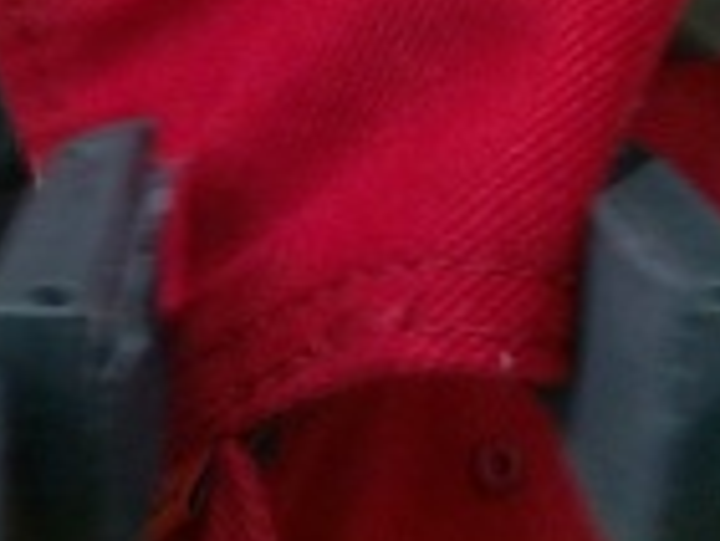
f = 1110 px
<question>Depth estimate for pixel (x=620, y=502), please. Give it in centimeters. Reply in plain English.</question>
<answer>The z-distance from the camera to pixel (x=620, y=502) is 8.3cm.</answer>
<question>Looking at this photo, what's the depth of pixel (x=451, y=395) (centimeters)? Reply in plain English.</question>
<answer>Pixel (x=451, y=395) sits 13.9cm from the camera.</answer>
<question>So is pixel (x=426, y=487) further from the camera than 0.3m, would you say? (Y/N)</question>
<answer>N</answer>
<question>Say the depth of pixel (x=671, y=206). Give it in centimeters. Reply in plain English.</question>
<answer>From the lens, pixel (x=671, y=206) is about 8.5cm away.</answer>
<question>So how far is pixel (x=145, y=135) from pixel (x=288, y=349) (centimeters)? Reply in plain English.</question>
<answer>Measured point to point, pixel (x=145, y=135) and pixel (x=288, y=349) are 2.7cm apart.</answer>
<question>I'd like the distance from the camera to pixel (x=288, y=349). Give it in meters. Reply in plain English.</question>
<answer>Pixel (x=288, y=349) appears at a camera distance of 0.096m.</answer>
